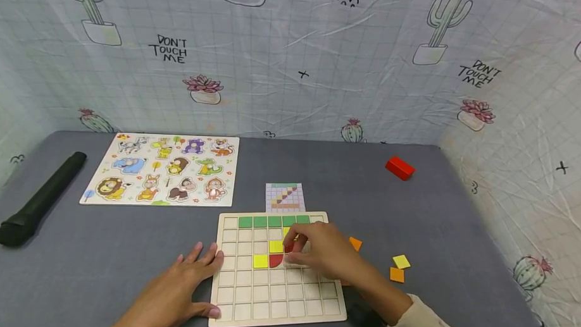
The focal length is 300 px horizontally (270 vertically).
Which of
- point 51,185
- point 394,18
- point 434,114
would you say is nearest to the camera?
point 394,18

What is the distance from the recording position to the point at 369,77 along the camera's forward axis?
640mm

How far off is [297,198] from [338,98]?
0.889 ft

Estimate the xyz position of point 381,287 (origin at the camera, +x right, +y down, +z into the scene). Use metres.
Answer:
(0.129, 0.195, 0.425)

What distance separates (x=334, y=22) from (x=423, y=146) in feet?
1.546

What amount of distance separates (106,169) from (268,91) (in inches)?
16.03

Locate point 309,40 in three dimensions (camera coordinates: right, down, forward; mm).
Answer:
(36, -262, 568)

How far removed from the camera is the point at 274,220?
2.003 feet

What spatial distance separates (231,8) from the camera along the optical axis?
0.509m

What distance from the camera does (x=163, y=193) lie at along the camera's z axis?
63.3cm

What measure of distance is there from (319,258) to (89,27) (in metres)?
0.605

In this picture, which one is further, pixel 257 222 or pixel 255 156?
pixel 255 156

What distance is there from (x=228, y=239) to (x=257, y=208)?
0.305 ft

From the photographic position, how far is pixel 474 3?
0.520 m

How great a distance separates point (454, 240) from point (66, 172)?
0.832 metres

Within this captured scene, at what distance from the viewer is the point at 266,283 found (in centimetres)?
52.4

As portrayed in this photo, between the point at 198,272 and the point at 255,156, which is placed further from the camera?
the point at 255,156

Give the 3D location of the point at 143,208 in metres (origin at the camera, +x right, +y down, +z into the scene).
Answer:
(-0.298, 0.101, 0.606)

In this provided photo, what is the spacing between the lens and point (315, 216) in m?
0.628

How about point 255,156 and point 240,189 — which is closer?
point 240,189

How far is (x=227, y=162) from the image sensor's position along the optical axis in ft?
2.317

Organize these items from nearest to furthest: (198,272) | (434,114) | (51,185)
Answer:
(198,272) < (51,185) < (434,114)

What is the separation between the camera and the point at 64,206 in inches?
23.35
